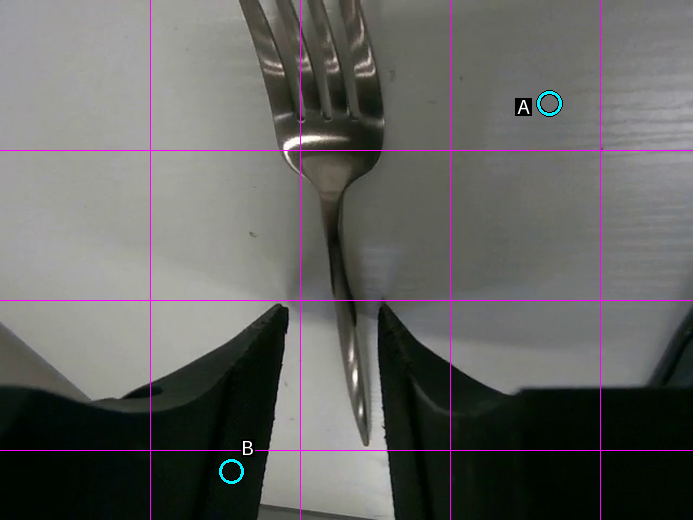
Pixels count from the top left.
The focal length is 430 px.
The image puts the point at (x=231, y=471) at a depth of 3.2 inches.
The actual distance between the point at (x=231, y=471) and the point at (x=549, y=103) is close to 3.9 inches.
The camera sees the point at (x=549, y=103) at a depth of 3.6 inches.
